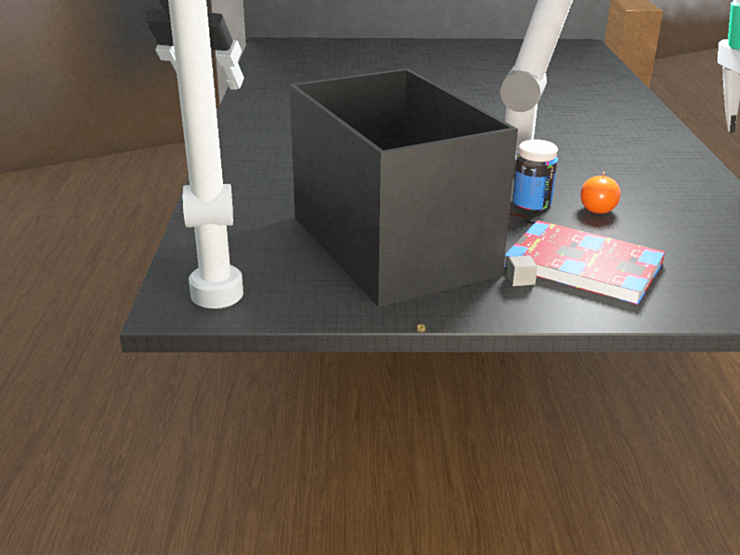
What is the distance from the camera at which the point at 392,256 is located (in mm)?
1091

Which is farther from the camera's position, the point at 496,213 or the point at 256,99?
the point at 256,99

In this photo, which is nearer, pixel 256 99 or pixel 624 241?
pixel 624 241

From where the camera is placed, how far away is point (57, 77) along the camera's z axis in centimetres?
310.1

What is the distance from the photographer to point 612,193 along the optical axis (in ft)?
4.398

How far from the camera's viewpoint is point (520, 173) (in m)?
1.358

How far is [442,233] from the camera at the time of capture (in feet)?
3.645

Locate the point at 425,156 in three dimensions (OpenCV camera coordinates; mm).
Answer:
(69, -150, 1041)

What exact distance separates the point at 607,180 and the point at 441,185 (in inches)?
15.84

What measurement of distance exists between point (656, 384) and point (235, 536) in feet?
3.576

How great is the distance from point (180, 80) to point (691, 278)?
75.0 cm

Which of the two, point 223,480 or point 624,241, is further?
point 223,480

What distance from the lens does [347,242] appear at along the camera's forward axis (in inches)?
46.08

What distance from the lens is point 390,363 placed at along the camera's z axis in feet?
7.000

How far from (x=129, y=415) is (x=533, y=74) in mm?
1190

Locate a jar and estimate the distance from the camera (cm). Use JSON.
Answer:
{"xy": [535, 175], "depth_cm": 134.3}

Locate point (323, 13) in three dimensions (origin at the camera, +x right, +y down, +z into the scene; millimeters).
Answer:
(-129, -729, 2308)

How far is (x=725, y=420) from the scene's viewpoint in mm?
1950
